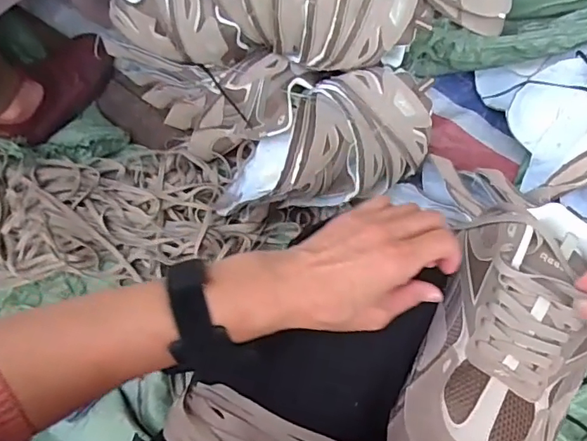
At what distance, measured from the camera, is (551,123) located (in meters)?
0.708

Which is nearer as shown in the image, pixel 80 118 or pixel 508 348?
pixel 508 348

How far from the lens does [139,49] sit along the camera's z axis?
0.741m

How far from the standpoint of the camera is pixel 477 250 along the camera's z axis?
41.1cm

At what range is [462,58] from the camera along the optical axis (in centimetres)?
74.1

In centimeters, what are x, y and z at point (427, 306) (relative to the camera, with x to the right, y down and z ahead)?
(11.6, 7.4, 41.9)

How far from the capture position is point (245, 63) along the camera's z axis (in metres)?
0.703

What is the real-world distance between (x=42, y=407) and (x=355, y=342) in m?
0.208

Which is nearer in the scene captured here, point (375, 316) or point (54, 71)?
point (375, 316)

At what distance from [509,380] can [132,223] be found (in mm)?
604

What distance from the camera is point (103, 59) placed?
34.15 inches

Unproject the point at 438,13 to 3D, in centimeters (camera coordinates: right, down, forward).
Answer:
(21.8, -31.1, 71.9)

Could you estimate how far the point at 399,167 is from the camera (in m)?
0.695

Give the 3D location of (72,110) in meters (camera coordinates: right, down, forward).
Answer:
(-0.357, -0.181, 0.858)

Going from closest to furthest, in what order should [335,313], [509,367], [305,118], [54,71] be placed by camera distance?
[335,313], [509,367], [305,118], [54,71]

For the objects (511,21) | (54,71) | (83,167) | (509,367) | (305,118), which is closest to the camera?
(509,367)

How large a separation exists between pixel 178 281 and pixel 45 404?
0.094 meters

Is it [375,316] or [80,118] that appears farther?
[80,118]

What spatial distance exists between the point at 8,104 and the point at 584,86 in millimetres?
847

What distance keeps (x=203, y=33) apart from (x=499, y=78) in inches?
18.53

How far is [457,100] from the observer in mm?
822

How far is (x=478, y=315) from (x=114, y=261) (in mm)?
619

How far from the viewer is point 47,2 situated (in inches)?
36.25
